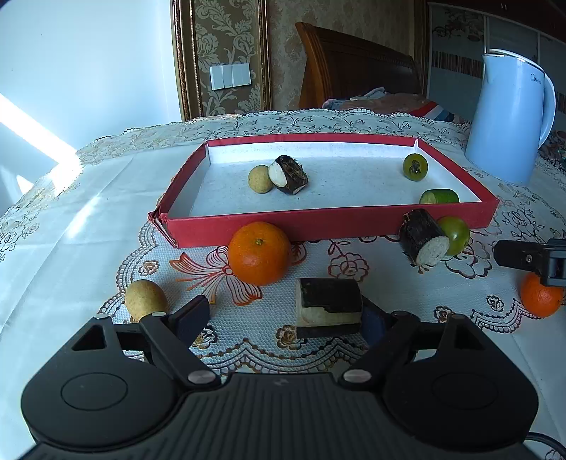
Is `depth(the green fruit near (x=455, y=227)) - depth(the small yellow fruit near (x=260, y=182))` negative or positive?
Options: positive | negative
negative
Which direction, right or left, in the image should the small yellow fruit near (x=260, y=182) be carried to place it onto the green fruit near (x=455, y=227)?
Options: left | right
right
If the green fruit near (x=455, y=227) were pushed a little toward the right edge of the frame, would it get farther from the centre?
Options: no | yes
yes
